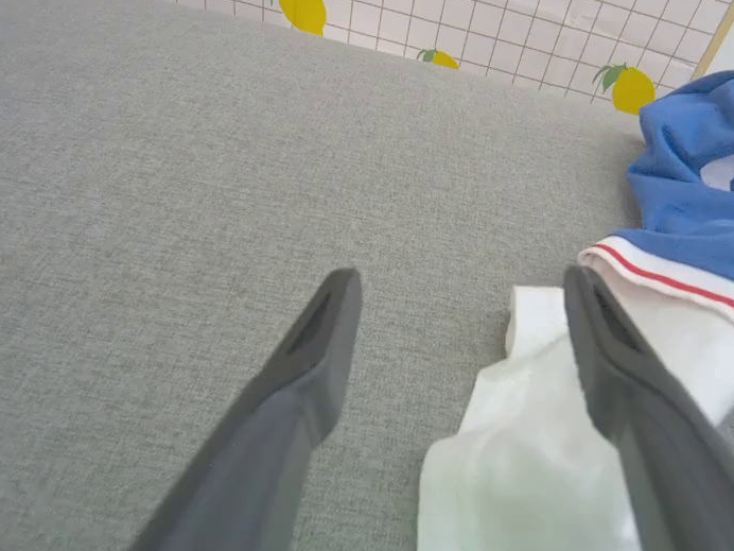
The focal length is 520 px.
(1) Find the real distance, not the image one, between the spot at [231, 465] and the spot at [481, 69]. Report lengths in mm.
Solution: About 912 millimeters, straight-line.
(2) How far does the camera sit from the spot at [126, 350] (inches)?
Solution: About 7.1 inches.
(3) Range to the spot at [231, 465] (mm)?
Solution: Estimated at 70 millimeters.
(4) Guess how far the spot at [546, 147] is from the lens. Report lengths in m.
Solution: The spot at [546, 147] sits about 0.308 meters away.
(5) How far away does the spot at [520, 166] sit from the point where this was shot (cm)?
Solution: That's 28.5 centimeters.
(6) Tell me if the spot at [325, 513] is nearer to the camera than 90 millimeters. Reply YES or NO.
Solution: NO
